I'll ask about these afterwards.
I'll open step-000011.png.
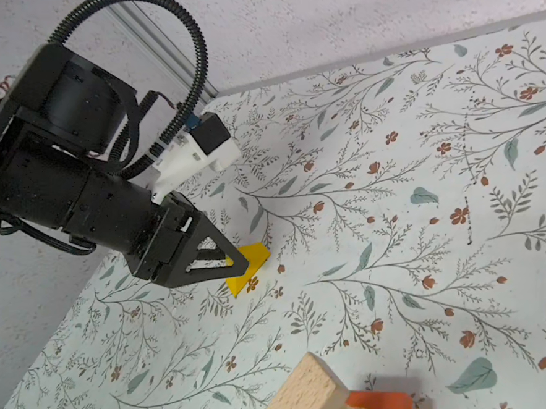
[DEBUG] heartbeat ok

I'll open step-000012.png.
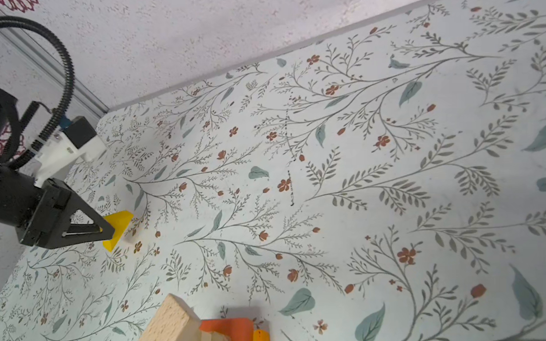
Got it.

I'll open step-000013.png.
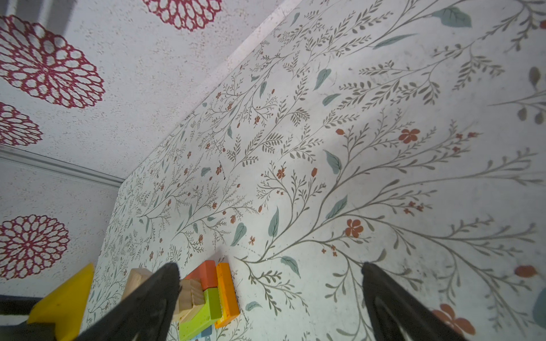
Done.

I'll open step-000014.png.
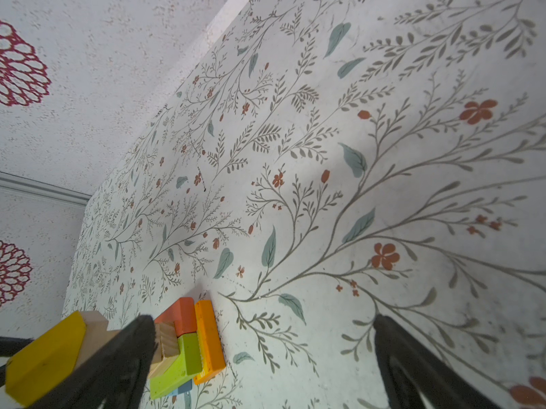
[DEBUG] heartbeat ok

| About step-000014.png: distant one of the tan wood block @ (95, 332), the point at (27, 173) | point at (27, 173) |
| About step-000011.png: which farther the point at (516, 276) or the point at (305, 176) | point at (305, 176) |
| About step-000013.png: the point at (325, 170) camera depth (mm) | 207 |
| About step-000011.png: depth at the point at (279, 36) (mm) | 695 |
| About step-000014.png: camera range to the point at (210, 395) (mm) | 201 |
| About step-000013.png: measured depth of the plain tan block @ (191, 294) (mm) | 213 |
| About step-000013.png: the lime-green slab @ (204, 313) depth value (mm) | 211 |
